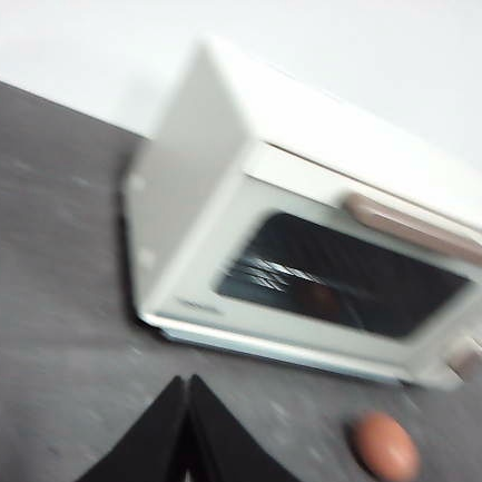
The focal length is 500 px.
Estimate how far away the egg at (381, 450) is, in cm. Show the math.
Real size ≈ 5.0 cm
Opposite edges: (359, 464), (409, 435)
Size in pixels = √((409 - 359)² + (464 - 435)²) = 58 px
Depth = focal length · real size / size in pixels = 500 · 5.0 / 58 = 43.1 cm
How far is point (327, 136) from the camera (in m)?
0.38
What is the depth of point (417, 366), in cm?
51.8
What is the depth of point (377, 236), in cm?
38.6
